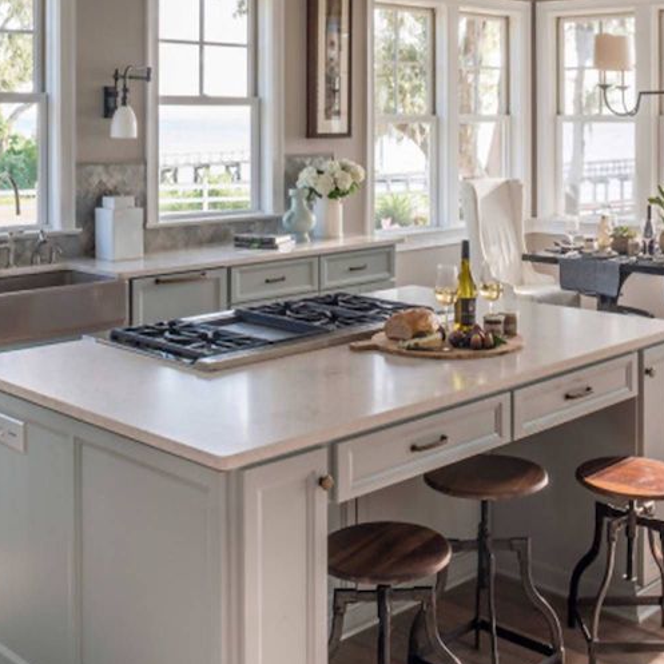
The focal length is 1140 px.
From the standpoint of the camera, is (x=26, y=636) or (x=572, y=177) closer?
(x=26, y=636)

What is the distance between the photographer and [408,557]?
278 cm

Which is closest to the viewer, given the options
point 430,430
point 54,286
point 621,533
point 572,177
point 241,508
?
point 241,508

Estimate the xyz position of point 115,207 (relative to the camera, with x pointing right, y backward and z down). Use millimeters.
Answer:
(-1064, -5599, -611)

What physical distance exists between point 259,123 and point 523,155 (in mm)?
2403

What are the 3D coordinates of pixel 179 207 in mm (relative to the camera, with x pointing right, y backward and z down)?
(-838, -6266, -683)

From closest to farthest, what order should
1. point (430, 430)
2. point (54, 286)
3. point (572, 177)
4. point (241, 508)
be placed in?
point (241, 508), point (430, 430), point (54, 286), point (572, 177)

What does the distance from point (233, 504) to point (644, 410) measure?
1775mm

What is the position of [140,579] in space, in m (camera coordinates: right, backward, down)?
(-0.44, -2.59, 0.56)

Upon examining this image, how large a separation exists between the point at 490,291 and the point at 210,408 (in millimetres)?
1219

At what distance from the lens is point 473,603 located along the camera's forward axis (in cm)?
381

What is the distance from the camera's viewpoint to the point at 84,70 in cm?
559

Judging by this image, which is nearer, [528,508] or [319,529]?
[319,529]

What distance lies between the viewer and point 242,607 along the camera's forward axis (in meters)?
2.37

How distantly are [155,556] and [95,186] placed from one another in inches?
138

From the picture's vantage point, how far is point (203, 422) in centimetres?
252

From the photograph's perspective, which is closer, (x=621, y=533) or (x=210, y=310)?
(x=621, y=533)

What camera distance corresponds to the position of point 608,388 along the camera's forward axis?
3.46m

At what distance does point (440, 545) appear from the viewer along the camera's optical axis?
2859mm

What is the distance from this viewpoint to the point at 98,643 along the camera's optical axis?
273cm

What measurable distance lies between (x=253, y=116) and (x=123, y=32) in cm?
105

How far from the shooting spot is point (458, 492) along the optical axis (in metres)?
3.09

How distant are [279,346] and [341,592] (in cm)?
77
